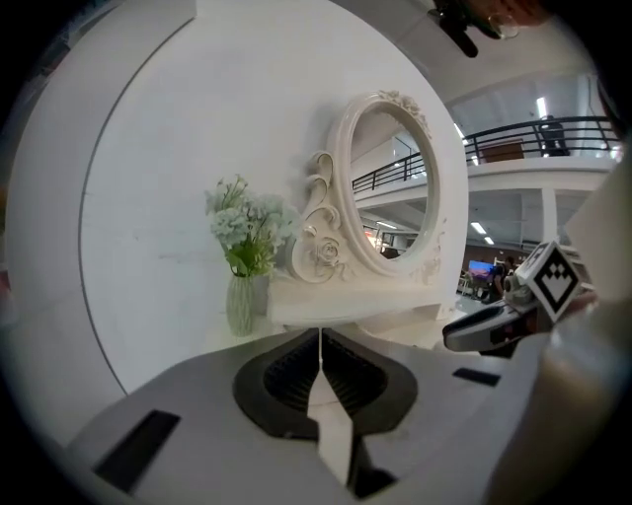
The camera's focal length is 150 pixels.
The spot at pixel (x=394, y=275) is how far from the camera? Reply in plain English. Answer: Somewhere near 44.5 centimetres.
The spot at pixel (x=199, y=306) is how far from the camera? Reply in plain English. Answer: Somewhere near 29.9 centimetres.
The spot at pixel (x=234, y=344) is how far from the camera? Reply in plain English. Answer: Somewhere near 23.4 centimetres.
The spot at pixel (x=261, y=263) is how far from the camera? Reply in plain English. Answer: Somewhere near 20.7 centimetres.
The spot at pixel (x=191, y=230) is how far from the camera? Reply in plain English. Answer: Somewhere near 27.9 centimetres.
